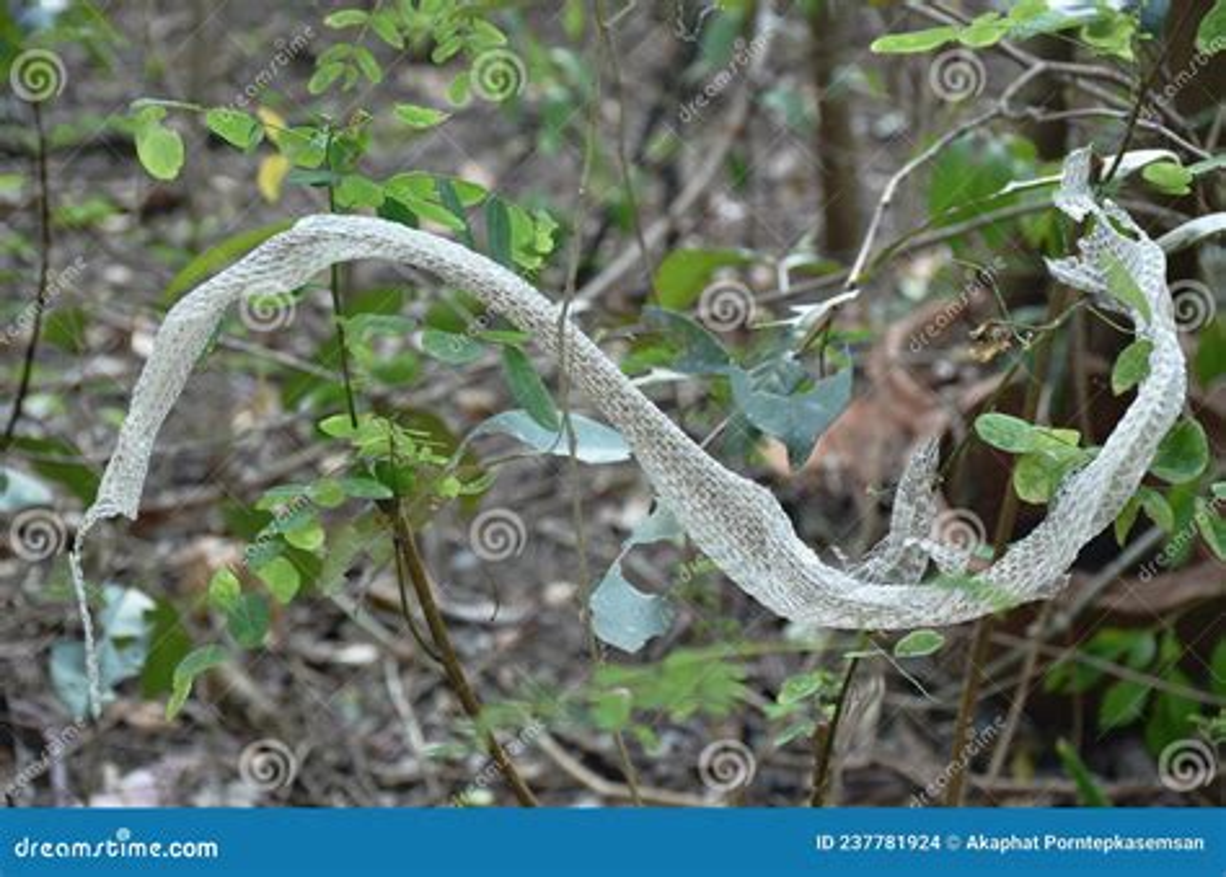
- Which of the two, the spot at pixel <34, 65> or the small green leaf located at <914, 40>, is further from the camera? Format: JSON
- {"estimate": "spot at pixel <34, 65>"}
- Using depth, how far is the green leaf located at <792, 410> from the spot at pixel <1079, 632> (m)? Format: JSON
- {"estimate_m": 0.56}
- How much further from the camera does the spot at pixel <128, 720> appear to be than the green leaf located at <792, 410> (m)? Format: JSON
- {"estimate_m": 0.68}
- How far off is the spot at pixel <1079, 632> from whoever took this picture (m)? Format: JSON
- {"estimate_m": 2.29}
